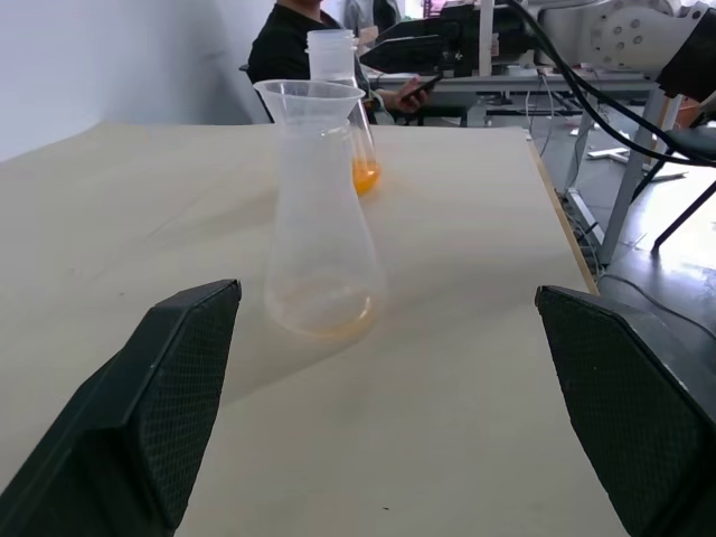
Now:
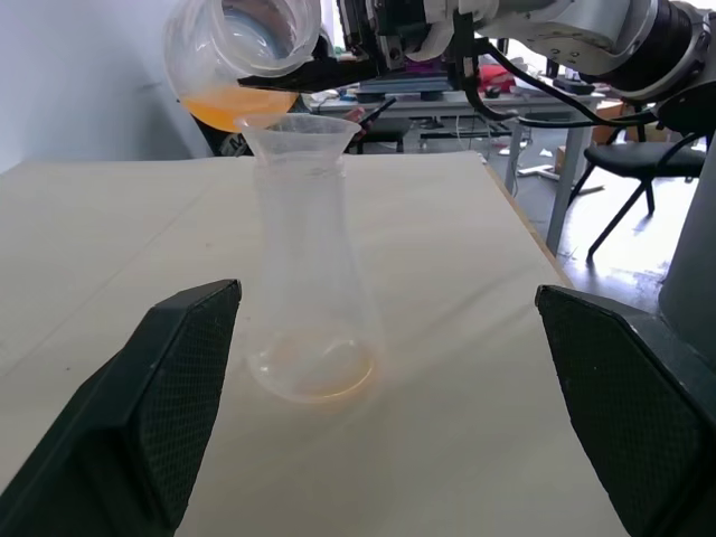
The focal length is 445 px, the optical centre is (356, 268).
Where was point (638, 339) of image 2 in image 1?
on the gripper
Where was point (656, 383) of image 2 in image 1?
on the gripper
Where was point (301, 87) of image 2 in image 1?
moved
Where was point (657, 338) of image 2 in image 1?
on the gripper
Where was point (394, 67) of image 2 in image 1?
moved
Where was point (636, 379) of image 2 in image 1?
on the gripper
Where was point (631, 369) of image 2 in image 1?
on the gripper
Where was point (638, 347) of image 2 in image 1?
on the gripper
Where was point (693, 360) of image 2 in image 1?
on the gripper
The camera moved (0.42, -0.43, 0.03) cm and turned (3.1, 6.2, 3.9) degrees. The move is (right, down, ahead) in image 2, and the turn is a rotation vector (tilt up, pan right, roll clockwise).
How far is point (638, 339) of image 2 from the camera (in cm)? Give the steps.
Same point in image 1: it moves with the camera, so can't triangulate
Depth ~ 6.8 cm
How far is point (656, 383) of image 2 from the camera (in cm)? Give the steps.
Same point in image 1: it moves with the camera, so can't triangulate
Depth ~ 6.3 cm
